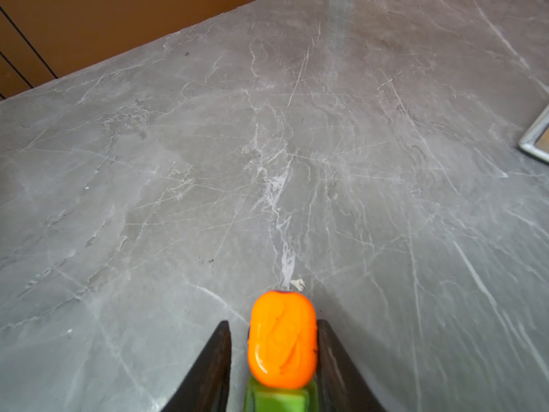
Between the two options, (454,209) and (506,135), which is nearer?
(454,209)

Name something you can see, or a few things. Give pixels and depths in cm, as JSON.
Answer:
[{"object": "orange car", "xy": [282, 342], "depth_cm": 8.0}, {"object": "gray floor", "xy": [272, 160], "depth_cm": 18.2}]

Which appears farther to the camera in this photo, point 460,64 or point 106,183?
point 460,64

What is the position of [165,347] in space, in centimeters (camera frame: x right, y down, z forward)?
(-5.5, 6.6, 11.8)

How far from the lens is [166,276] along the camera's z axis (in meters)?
0.138

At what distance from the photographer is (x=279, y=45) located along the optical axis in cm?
29.2

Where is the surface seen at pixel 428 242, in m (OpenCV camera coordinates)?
(0.088, 0.019, 0.134)

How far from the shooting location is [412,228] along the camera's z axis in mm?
139

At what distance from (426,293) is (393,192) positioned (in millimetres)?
61

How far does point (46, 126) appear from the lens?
0.241 meters

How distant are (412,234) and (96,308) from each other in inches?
7.36

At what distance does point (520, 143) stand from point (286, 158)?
16.0 centimetres

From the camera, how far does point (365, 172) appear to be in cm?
16.6

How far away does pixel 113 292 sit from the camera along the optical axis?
0.136 m

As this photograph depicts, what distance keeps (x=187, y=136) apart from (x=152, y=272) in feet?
0.389

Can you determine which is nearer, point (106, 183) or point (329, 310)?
point (329, 310)

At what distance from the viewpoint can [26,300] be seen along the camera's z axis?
139mm

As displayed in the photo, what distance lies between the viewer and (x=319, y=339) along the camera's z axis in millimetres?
87
